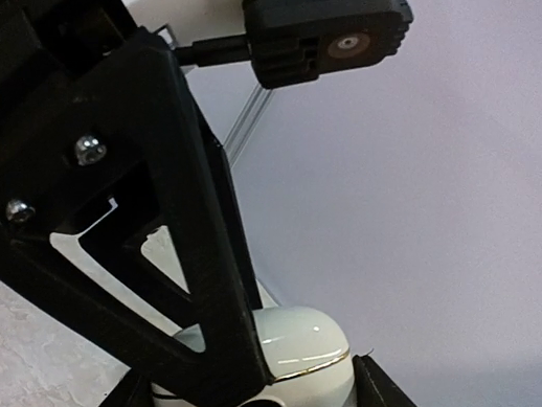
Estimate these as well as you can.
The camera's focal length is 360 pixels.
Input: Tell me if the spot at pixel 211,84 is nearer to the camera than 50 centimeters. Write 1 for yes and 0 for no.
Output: 0
